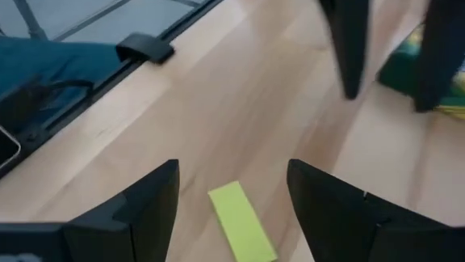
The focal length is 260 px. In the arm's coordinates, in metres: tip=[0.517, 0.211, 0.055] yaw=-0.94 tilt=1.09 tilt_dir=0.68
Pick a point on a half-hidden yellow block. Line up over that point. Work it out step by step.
Half-hidden yellow block: at (249, 240)
Where the gripper would land: (234, 216)
Gap right in the picture ≈ 0.006 m
Gap up in the picture ≈ -0.013 m
Picture right, in the arm's axes = (cos(yaw), sin(yaw)) = (cos(-0.94), sin(-0.94)) = (0.590, -0.808)
Picture up, in the arm's axes = (-sin(yaw), cos(yaw)) = (0.808, 0.590)
Move = gap right · picture right + gap up · picture up = 0.006 · (0.590, -0.808) + (-0.013) · (0.808, 0.590) = (-0.007, -0.013) m
Target = tip + move = (0.517, 0.211) + (-0.007, -0.013) = (0.510, 0.198) m
Distance to move = √((-0.007)² + (-0.013)²) = 0.015 m
Lined up before the move (within 0.02 m)? 0.015 < 0.02, so yes
